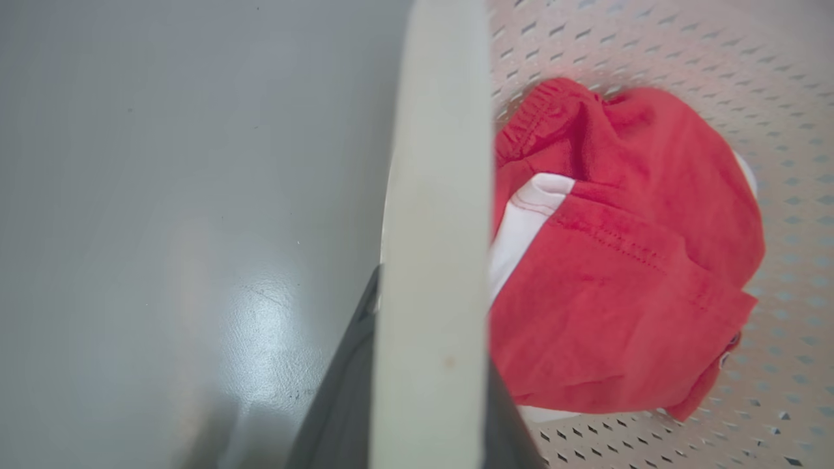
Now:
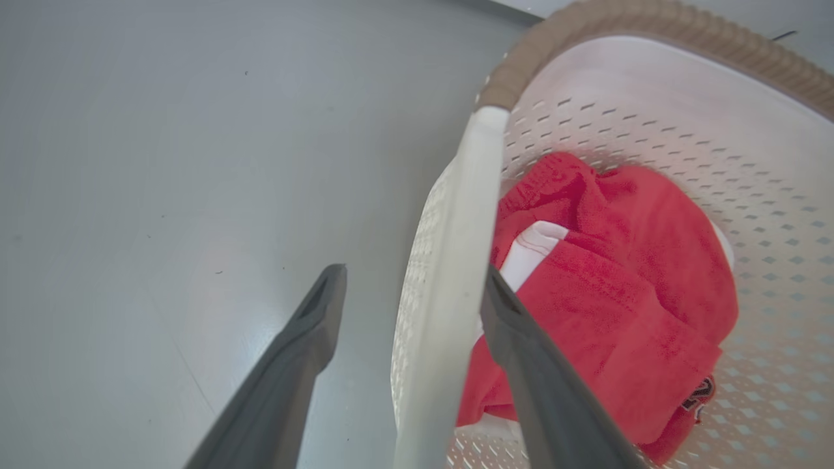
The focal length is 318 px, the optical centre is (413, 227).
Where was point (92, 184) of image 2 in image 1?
[164, 83]
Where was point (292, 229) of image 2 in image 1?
[301, 107]
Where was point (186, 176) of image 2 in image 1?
[228, 76]
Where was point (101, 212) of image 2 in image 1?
[174, 100]
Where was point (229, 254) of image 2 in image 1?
[263, 123]
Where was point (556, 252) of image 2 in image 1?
moved
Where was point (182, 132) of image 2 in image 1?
[221, 48]
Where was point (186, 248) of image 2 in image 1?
[235, 121]
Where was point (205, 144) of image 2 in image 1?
[237, 55]
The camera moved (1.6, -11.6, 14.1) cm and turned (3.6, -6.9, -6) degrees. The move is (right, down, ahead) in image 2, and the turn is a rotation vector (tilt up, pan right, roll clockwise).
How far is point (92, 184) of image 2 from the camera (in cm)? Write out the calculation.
Same point in image 1: (164, 83)
Lens distortion: too large to triangulate
Depth ~ 19.5 cm
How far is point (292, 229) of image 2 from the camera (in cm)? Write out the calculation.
Same point in image 1: (301, 107)
Lens distortion: small
Without the rotation = (301, 107) rotated by (-3.6, 6.9, 6) degrees = (356, 124)
Shift in y = 124 - 229 = -105 px
Pixels from centre = 124 - 227 = -103 px
Depth = (focal length * move down - pixels from centre * move ahead) / shift = (318 * (-11.6) - (-103) * 14.1) / (-105) = (-3688.8 - (-1452.3)) / (-105) = -2236.5 / (-105) = 21.3 cm
